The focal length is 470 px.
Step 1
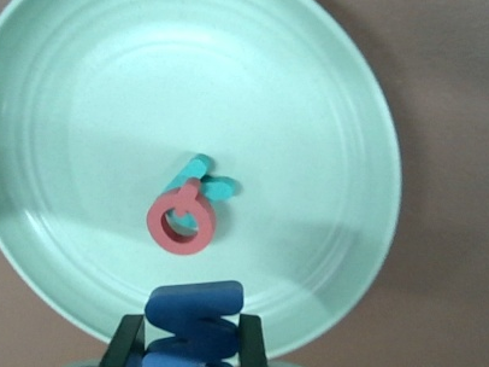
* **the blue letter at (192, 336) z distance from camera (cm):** 14.7
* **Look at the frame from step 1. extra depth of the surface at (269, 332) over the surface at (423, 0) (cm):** 5.0
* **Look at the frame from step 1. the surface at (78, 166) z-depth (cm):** 23.4
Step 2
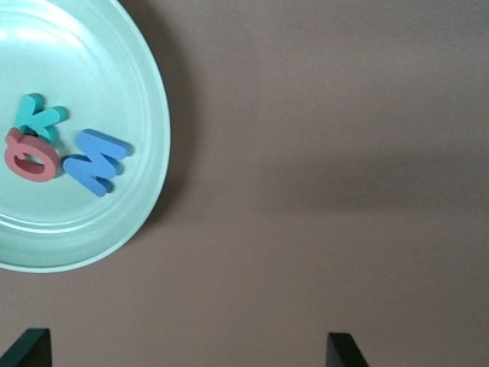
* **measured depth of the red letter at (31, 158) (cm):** 28.4
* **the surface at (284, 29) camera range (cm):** 25.4
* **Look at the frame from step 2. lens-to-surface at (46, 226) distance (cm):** 30.4
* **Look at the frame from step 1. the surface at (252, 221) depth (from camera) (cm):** 22.9
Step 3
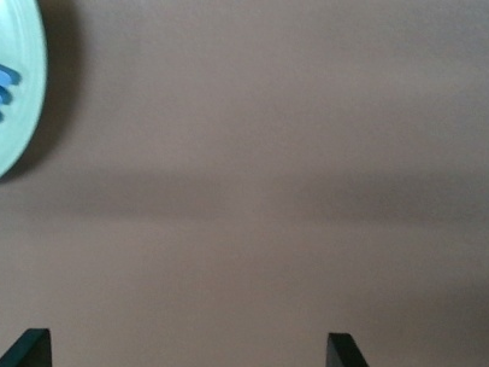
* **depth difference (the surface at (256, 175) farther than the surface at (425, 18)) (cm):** 4.1
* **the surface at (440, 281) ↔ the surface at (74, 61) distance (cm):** 27.3
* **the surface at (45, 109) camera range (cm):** 28.8
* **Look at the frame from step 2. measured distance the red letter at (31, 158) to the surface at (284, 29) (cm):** 17.1
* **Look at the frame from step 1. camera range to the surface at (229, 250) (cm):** 23.7
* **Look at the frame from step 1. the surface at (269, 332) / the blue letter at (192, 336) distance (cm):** 9.6
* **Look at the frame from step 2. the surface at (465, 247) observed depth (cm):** 29.5
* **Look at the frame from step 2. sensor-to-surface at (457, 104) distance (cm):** 26.3
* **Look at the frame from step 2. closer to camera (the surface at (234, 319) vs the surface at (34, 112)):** surface at (34, 112)
